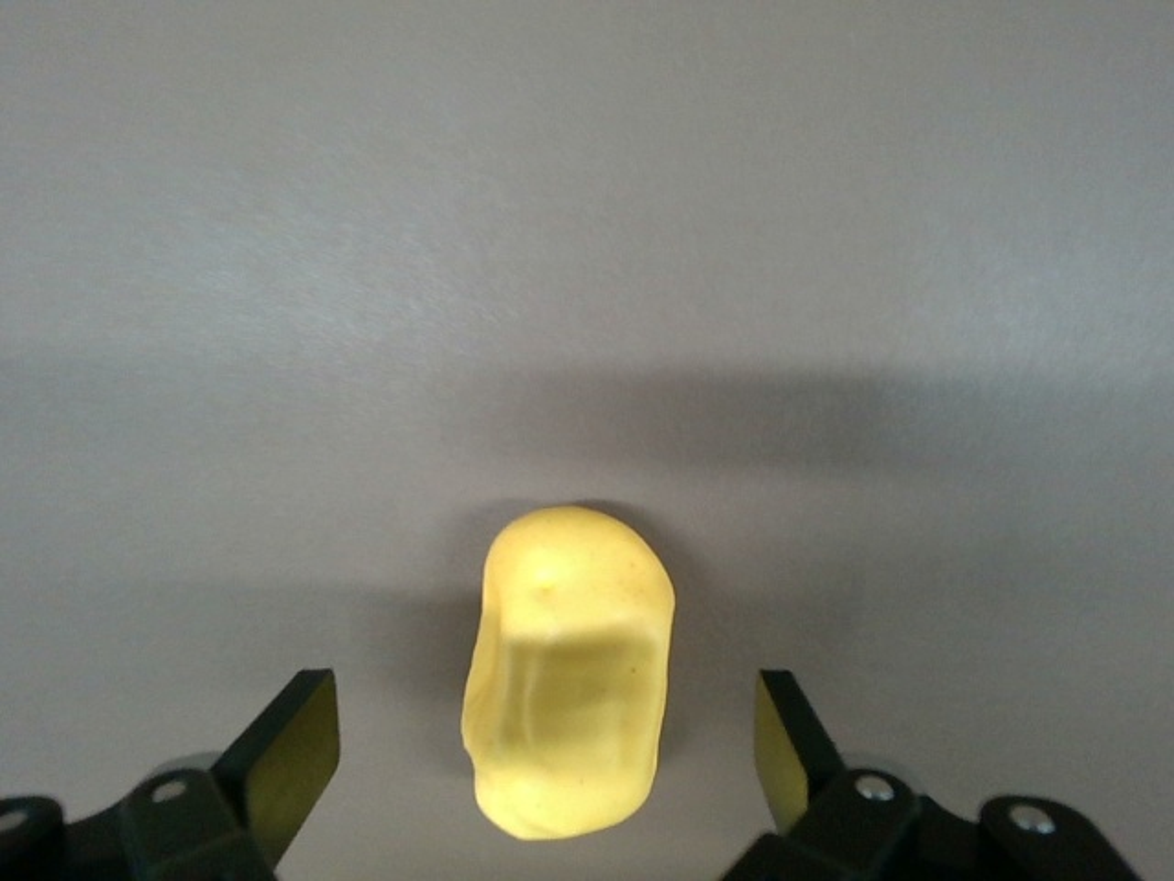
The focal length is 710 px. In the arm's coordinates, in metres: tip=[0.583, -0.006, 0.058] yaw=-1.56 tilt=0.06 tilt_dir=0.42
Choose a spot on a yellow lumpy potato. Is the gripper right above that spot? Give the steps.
Yellow lumpy potato: at (569, 678)
Going straight down, the gripper lands at: (549, 709)
Gap right in the image ≈ 0.005 m
Gap up in the image ≈ 0.008 m
Image right, in the arm's axes = (cos(yaw), sin(yaw)) = (cos(-1.56), sin(-1.56)) = (0.011, -1.000)
Image up, in the arm's axes = (-sin(yaw), cos(yaw)) = (1.000, 0.011)
Move = gap right · image right + gap up · image up = 0.005 · (0.011, -1.000) + 0.008 · (1.000, 0.011) = (0.008, -0.005) m
Goal = tip + move = (0.583, -0.006) + (0.008, -0.005) = (0.591, -0.011) m
Length of the move = √(0.008² + (-0.005)²) = 0.009 m
Lined up (within 0.02 m)? 0.009 < 0.02, so yes
